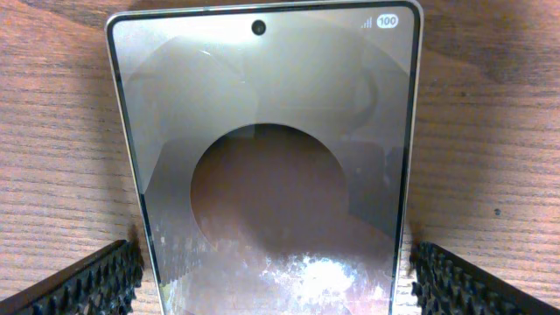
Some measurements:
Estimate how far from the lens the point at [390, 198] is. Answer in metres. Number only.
0.090
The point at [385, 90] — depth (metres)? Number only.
0.080
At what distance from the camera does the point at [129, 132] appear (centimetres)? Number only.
8.5
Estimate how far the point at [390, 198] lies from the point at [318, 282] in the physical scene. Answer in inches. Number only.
1.5
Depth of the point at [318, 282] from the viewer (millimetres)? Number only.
98
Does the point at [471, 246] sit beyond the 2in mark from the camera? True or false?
true
